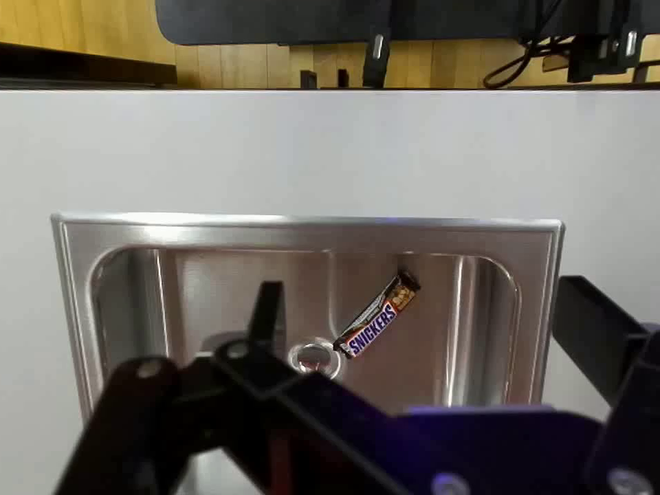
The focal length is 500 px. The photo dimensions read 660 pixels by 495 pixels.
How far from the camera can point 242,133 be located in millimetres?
448

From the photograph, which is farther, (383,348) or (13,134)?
(383,348)

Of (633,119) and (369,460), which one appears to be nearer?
(369,460)

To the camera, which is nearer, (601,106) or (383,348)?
(601,106)

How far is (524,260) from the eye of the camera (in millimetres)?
465

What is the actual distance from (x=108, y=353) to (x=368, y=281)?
29.8cm

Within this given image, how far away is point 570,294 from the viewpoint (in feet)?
0.493

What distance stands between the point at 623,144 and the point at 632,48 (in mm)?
77

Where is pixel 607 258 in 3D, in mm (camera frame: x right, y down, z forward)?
(253, 10, 461)

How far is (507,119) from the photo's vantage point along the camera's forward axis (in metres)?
0.431

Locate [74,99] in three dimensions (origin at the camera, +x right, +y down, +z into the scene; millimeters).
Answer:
(-230, -133, 448)

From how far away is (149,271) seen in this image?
0.574 m

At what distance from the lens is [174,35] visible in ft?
1.549

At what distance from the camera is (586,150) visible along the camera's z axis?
43.4cm

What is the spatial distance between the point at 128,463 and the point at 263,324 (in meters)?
0.052

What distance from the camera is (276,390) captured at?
0.317 ft

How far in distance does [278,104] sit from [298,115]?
0.020 m

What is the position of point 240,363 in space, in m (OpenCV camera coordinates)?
(-0.019, 0.025, 0.109)

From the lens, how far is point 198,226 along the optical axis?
1.551 feet

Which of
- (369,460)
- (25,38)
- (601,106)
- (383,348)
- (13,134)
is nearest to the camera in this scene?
(369,460)

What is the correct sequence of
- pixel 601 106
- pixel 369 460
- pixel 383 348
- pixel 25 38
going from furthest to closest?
pixel 25 38 → pixel 383 348 → pixel 601 106 → pixel 369 460

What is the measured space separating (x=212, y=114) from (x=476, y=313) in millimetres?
354

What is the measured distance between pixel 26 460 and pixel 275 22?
0.560 metres
